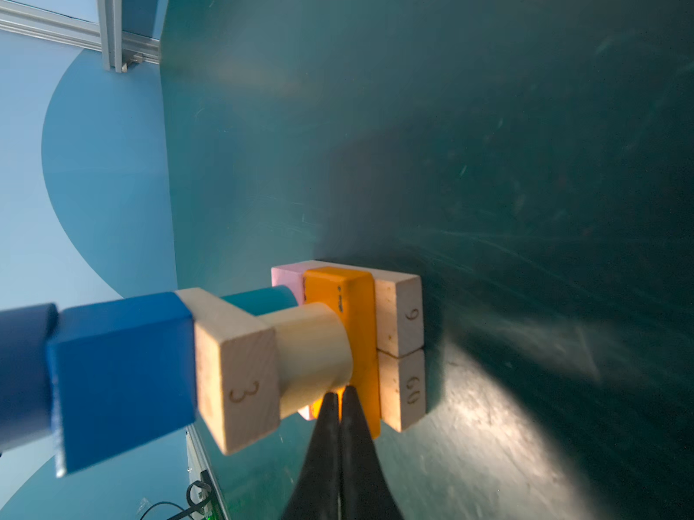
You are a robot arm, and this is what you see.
The orange bar at column 357, row 306 is at a depth of 0.103m.
The blue cube at column 120, row 374 is at a depth of 0.069m.
The camera's distance to the spot at pixel column 126, row 248 is greater than its distance to the pink bar at column 286, row 275 by 0.442m.
The direct distance between the blue cube at column 120, row 374 and the pink bar at column 286, row 275 works out to 0.069m.
The distance from the camera to the short round teal cylinder at column 260, row 299 is 0.117m.
Going straight from the tan cylinder at column 315, row 355 to the short round teal cylinder at column 260, row 299 covers 0.039m.
